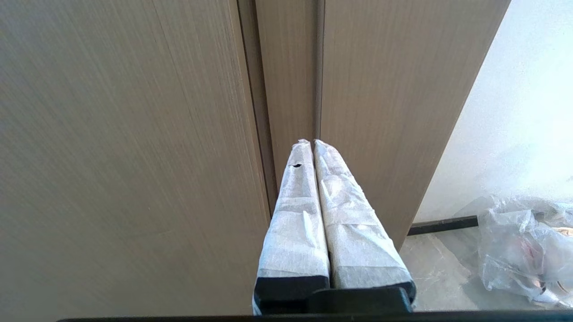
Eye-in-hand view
Q: What's the distance between the bag @ (523, 251) and the point at (475, 250)?
(A) 19.1 centimetres
(B) 12.0 centimetres
(C) 30.6 centimetres
A: (A)
Q: Which is farther out, the point at (475, 250) or the point at (408, 40)?
(A) the point at (475, 250)
(B) the point at (408, 40)
A: (A)
Q: What's the distance to the bag @ (523, 251) from the camera position?
(A) 66.7 centimetres
(B) 144.5 centimetres
A: (A)
Q: How far is the point at (408, 40) away from the point at (412, 192)?
(A) 16.7 centimetres
(B) 26.6 centimetres
(C) 10.4 centimetres
(D) 42.5 centimetres
A: (B)
Q: Depth estimate for the point at (10, 266), please.
(A) 59.1 centimetres
(B) 39.7 centimetres
(C) 26.7 centimetres
A: (B)
Q: At what distance from the camera does the point at (407, 167) appear?
(A) 43.0 centimetres
(B) 91.1 centimetres
A: (A)
